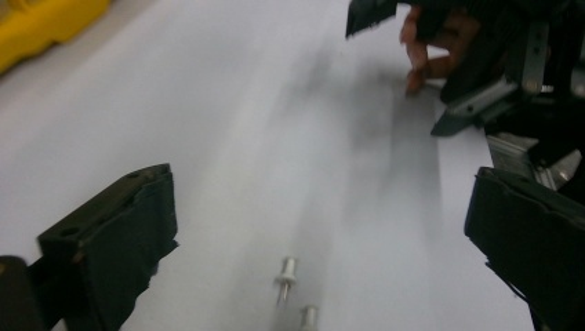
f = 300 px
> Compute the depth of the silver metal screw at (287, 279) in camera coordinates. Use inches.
5.9
